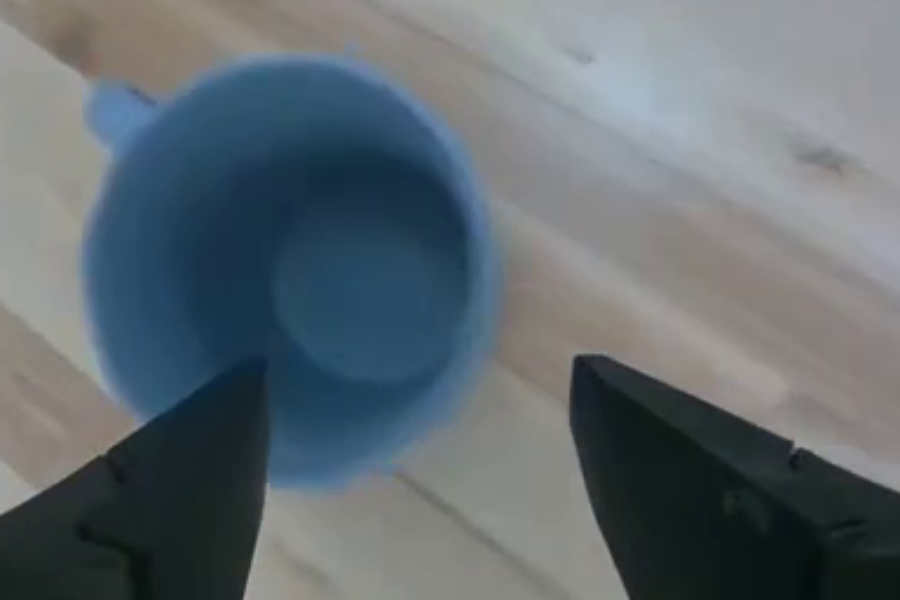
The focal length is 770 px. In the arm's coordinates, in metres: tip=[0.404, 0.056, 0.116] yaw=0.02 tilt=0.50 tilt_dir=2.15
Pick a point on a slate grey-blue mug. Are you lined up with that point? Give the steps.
Slate grey-blue mug: pixel (287, 261)
Going straight down, the gripper lands at: (502, 338)
Error right in the picture ≈ -0.069 m
Error up in the picture ≈ 0.024 m
Picture right, in the arm's axes = (cos(yaw), sin(yaw)) = (cos(0.02), sin(0.02)) = (1.000, 0.020)
Picture up, in the arm's axes = (-sin(yaw), cos(yaw)) = (-0.020, 1.000)
Move = error right · picture right + error up · picture up = -0.069 · (1.000, 0.020) + 0.024 · (-0.020, 1.000) = (-0.069, 0.023) m
New position = tip + move = (0.404, 0.056) + (-0.069, 0.023) = (0.335, 0.079) m
Length of the move = √((-0.069)² + 0.023²) = 0.073 m
Lined up (within 0.02 m)? 0.073 ≥ 0.02, so no
